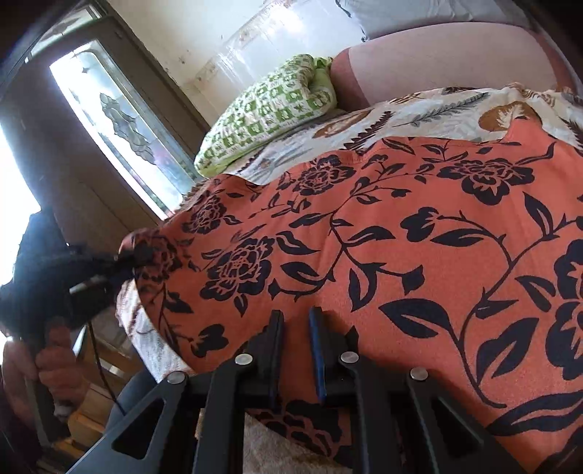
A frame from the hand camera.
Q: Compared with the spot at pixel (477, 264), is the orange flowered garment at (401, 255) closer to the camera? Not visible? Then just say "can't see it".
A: No
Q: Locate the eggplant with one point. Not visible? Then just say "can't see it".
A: can't see it
